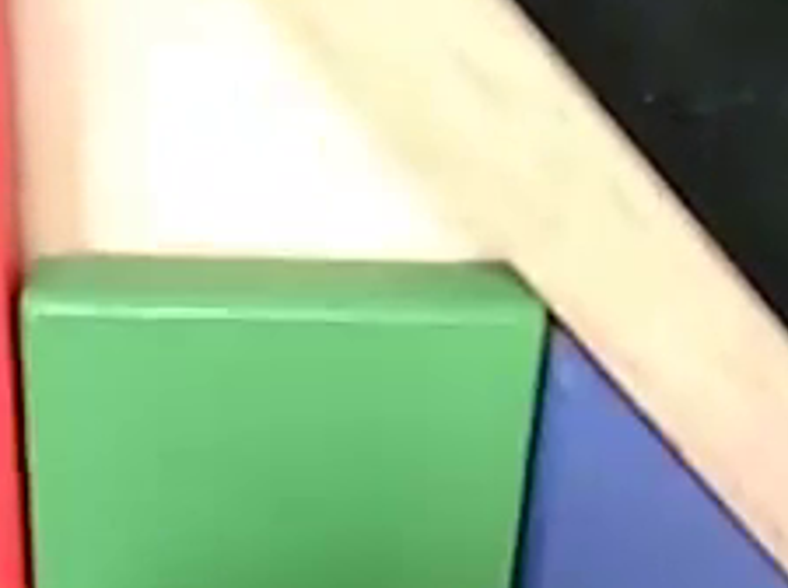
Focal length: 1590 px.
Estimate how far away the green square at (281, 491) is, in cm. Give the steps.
Physical span ≈ 3.6 cm
Endpoints: (28, 485), (518, 498)
Apparent span = √((518 - 28)² + (498 - 485)²) = 490 px
Distance = focal length × physical span / apparent span = 1590 × 3.6 / 490 = 11.7 cm
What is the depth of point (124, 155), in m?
0.11
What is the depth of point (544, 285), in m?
0.11
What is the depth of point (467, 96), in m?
0.10
